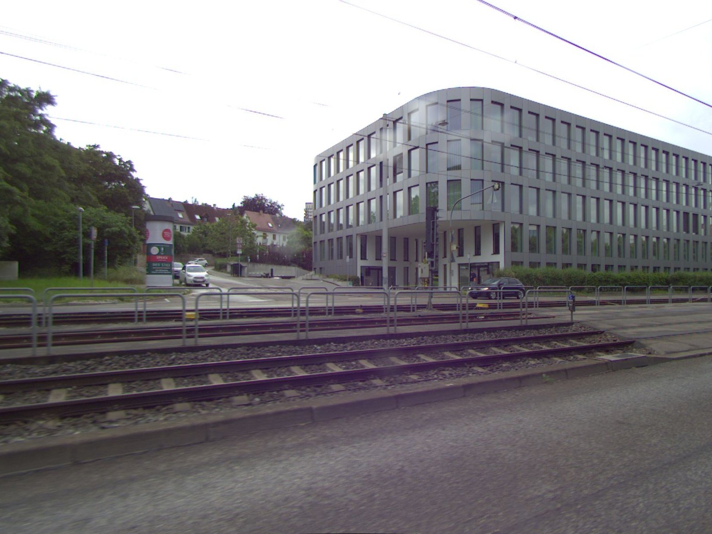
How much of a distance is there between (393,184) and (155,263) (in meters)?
26.8

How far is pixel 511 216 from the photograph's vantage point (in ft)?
136

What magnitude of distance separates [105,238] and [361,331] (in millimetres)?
25224

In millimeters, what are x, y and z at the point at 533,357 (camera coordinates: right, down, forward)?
(3099, 1515, 7633)

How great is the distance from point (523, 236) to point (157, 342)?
3987 centimetres

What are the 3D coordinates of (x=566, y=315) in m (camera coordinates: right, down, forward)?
(6.50, 1.45, 13.57)

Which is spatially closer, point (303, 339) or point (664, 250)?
point (303, 339)

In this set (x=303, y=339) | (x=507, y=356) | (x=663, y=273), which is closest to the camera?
(x=507, y=356)

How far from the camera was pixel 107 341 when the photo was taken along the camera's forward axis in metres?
7.15

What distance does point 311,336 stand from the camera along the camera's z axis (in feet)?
28.8

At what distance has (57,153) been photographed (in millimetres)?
31741

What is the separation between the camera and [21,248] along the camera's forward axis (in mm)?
32791

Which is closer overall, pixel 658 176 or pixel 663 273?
pixel 663 273

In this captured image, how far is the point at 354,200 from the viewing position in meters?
51.6

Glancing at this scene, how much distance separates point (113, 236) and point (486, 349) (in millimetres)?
28384

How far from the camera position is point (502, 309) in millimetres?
16574

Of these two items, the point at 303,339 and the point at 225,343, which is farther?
the point at 303,339

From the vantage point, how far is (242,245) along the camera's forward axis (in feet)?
198

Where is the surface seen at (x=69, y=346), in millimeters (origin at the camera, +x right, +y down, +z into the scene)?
(-4494, 1202, 6853)

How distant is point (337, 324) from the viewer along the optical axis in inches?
426

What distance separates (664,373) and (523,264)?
1212 inches

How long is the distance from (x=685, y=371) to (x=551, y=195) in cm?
4198

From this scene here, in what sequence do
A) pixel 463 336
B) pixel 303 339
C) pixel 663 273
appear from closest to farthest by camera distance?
pixel 303 339, pixel 463 336, pixel 663 273
